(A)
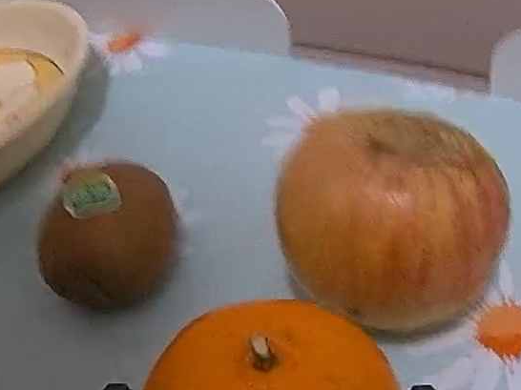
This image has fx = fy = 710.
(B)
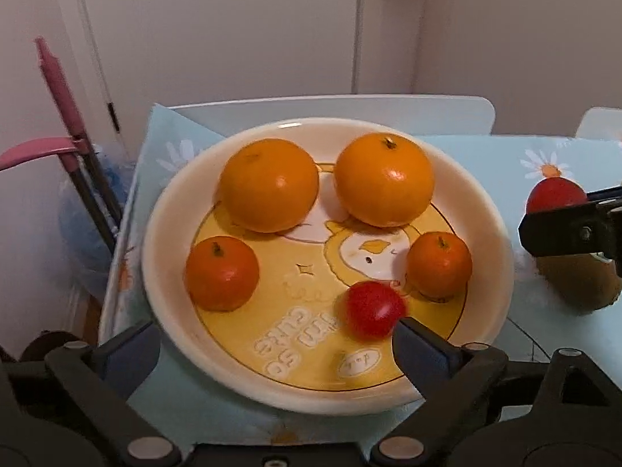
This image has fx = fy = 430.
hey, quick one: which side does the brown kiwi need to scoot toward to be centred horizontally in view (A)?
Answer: right
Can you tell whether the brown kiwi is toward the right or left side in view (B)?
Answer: right
